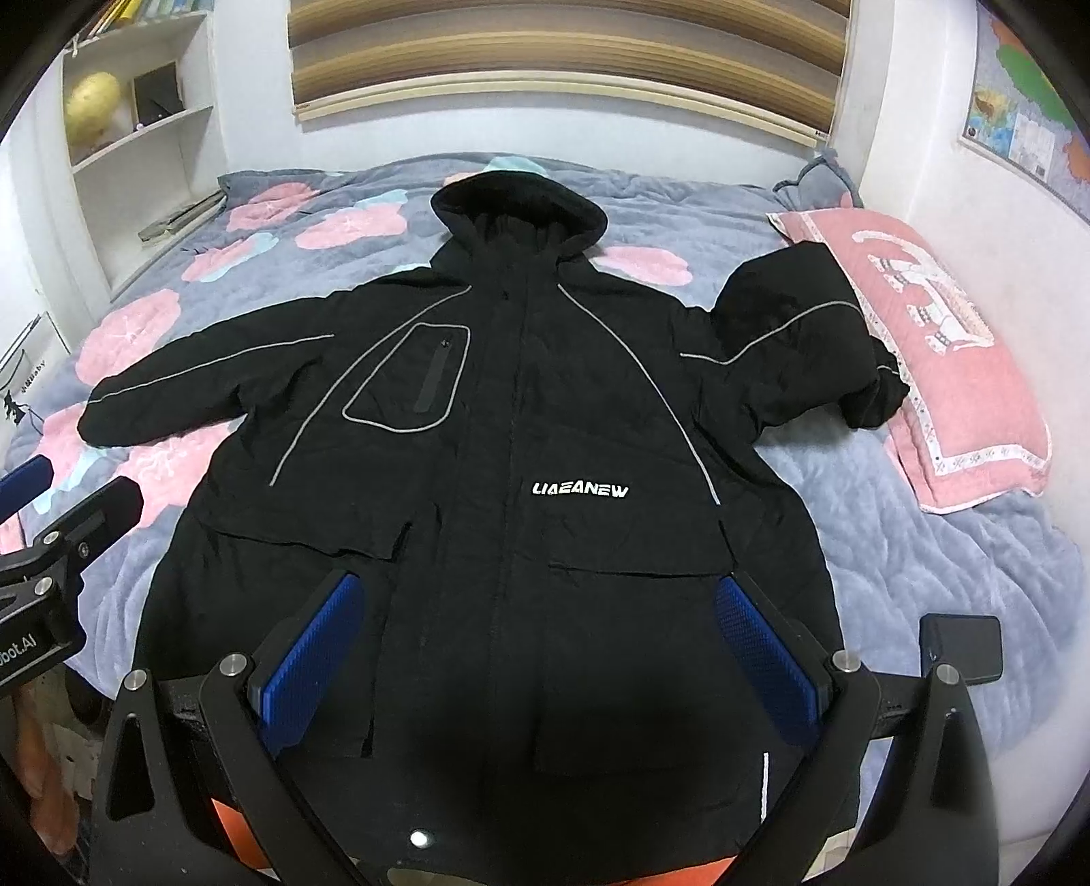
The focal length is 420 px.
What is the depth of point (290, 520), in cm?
29.7
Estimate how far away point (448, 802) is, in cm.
18.4
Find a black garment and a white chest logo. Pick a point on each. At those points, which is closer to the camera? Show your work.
Black garment: pixel (509, 432), depth ≈ 37.1 cm
White chest logo: pixel (569, 487), depth ≈ 33.5 cm
Compare the depths: 33.5 < 37.1
Answer: white chest logo
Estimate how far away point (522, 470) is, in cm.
34.5
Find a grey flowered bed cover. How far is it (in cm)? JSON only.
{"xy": [289, 235], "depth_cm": 67.3}
